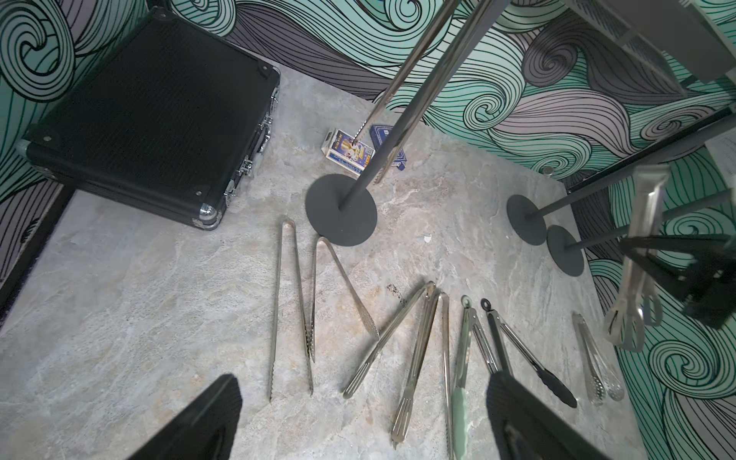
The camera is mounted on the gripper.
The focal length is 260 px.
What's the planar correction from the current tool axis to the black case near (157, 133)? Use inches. Move the gripper 11.1 in left and 1.8 in up.
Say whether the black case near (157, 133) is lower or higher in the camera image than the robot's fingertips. The black case near (157, 133) is higher in the camera image.
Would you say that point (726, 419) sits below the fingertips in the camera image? Yes.
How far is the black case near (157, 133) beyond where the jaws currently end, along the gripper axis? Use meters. 0.311 m ahead.
